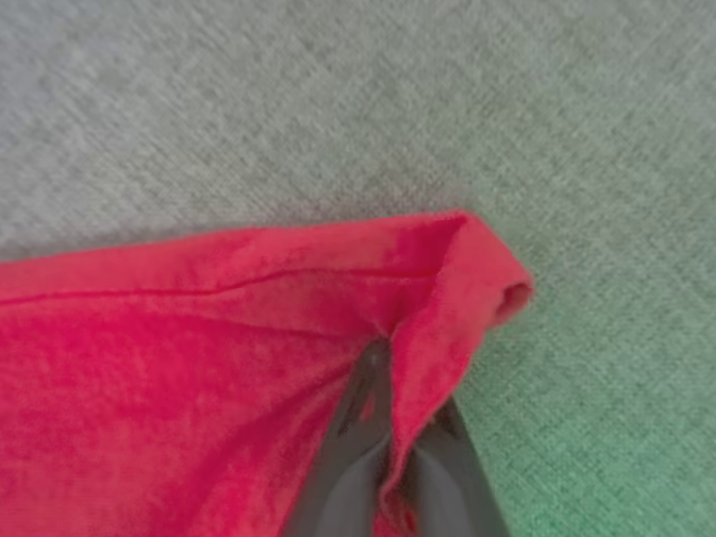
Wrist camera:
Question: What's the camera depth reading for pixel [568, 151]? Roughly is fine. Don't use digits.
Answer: three inches

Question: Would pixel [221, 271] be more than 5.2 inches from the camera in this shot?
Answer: no

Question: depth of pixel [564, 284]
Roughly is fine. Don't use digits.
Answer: three inches

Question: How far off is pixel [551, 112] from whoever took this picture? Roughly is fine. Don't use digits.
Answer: three inches

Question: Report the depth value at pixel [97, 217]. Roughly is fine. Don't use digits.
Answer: three inches

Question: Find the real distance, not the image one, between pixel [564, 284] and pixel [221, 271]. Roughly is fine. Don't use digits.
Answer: two inches

